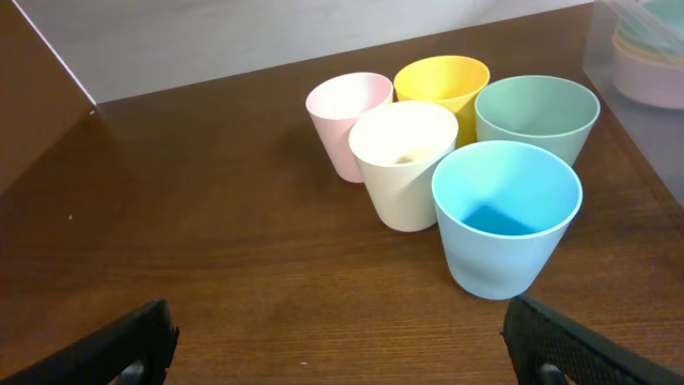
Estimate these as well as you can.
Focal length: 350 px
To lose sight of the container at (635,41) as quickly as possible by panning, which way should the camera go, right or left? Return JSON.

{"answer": "left"}

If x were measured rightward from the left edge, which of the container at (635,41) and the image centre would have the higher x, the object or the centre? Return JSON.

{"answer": "the object"}

